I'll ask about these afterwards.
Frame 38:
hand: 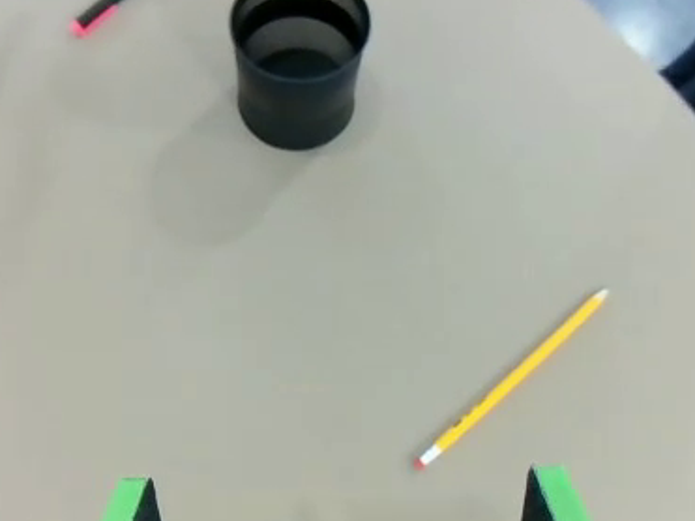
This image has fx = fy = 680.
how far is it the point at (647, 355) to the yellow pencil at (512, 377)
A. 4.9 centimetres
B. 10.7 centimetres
B
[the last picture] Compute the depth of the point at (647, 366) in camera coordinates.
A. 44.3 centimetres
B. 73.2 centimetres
A
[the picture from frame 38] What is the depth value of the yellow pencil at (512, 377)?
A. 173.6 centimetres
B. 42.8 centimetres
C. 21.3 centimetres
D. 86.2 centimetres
B
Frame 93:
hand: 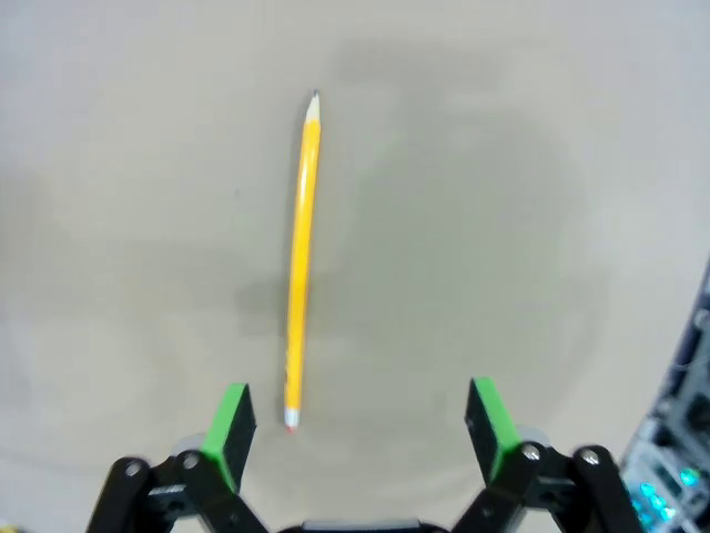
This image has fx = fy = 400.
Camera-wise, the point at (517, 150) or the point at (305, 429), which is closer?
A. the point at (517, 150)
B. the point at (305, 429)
A
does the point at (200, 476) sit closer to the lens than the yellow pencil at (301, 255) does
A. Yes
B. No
A
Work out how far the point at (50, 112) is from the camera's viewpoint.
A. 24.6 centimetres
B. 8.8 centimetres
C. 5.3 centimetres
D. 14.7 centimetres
D
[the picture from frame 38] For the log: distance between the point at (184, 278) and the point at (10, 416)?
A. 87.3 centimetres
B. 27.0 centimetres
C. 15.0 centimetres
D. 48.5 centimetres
C
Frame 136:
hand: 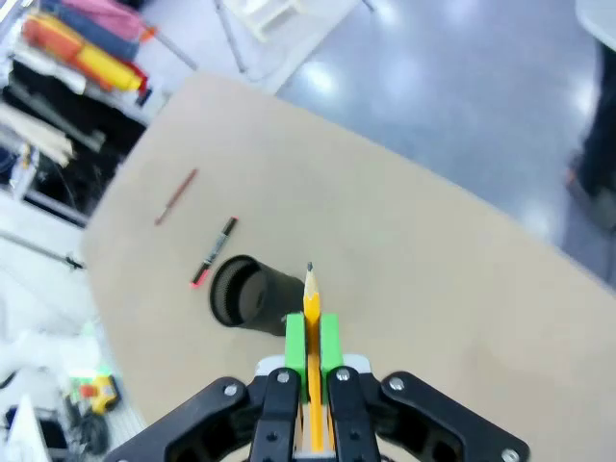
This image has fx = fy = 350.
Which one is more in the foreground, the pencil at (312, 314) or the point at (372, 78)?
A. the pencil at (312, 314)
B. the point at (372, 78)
A
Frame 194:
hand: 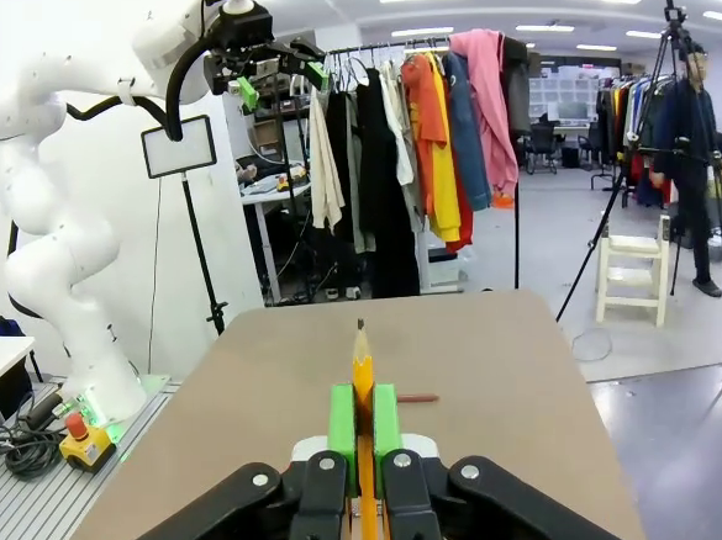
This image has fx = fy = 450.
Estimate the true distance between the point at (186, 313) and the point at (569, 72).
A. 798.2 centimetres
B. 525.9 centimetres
B
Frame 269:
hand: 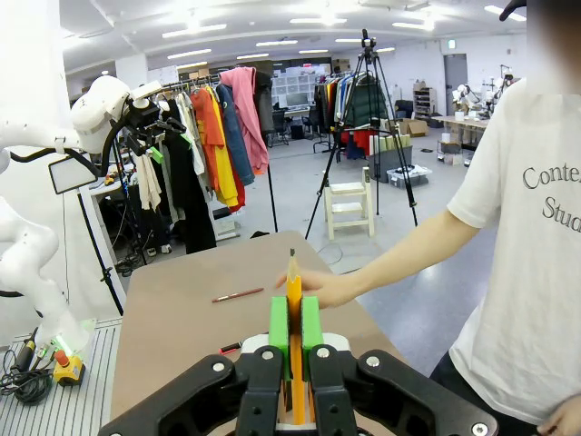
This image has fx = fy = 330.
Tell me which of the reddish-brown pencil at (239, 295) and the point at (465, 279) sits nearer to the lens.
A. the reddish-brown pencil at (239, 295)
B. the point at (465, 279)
A
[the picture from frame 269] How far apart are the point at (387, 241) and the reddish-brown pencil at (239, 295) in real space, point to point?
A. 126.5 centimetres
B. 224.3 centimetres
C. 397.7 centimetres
B
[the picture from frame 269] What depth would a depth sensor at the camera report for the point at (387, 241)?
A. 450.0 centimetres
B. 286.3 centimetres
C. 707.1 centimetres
B
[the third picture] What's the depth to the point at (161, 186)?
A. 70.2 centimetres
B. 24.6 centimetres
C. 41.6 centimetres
A
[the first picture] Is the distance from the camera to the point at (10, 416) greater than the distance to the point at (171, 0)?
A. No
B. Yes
A
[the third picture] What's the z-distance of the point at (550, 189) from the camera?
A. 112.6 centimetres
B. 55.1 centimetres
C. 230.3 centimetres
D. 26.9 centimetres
A
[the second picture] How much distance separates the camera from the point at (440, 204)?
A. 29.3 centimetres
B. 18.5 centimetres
B
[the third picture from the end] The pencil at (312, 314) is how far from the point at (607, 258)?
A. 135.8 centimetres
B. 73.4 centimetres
A
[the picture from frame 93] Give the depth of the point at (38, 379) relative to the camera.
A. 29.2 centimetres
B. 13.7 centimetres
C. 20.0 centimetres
C
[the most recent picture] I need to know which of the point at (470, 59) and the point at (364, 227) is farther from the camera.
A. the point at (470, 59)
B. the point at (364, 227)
A
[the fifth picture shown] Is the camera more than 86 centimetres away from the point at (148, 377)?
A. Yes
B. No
B
